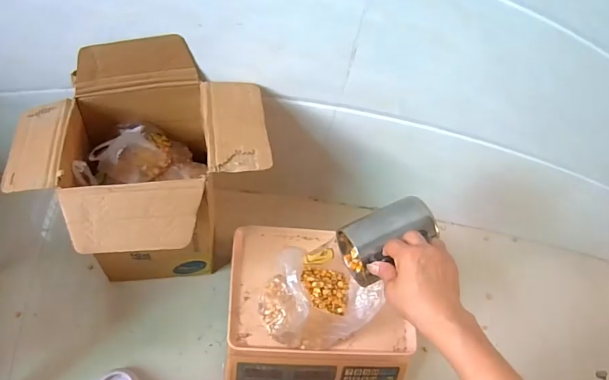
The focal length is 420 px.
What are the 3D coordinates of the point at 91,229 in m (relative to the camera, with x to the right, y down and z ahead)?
(-0.287, 0.044, 0.514)

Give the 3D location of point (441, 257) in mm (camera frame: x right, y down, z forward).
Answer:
(144, 64, 417)

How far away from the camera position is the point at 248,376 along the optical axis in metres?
0.669

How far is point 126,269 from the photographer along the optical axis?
730 millimetres

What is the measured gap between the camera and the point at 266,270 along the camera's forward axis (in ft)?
2.345

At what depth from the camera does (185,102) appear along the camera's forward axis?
67.4 cm

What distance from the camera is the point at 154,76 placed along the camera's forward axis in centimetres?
64.2

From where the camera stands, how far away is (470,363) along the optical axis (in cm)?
33.6

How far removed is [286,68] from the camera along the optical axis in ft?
2.149

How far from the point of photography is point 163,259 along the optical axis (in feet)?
2.387

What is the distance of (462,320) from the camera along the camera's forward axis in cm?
36.8

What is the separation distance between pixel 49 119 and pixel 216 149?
0.289 meters

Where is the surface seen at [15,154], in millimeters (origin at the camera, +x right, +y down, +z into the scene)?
(-433, -78, 533)

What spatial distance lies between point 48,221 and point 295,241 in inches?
21.91
